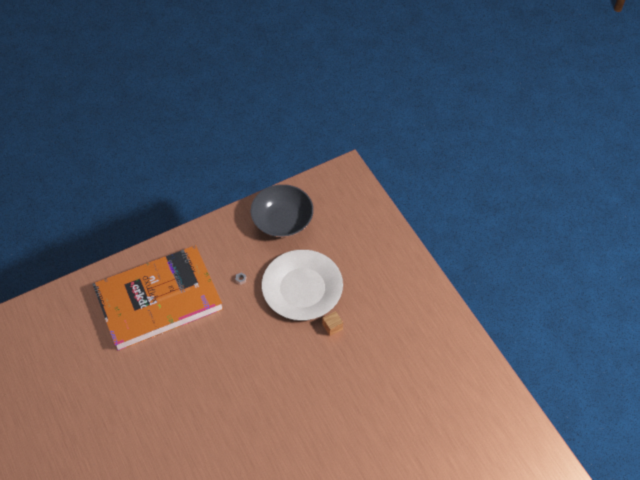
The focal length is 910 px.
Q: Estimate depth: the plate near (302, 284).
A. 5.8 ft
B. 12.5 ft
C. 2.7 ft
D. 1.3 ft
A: A. 5.8 ft
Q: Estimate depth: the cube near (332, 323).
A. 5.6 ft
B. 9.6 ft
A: A. 5.6 ft
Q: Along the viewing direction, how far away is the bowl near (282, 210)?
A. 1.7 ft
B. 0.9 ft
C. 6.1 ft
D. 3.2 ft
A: C. 6.1 ft
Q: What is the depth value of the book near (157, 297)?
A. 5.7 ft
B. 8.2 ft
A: A. 5.7 ft
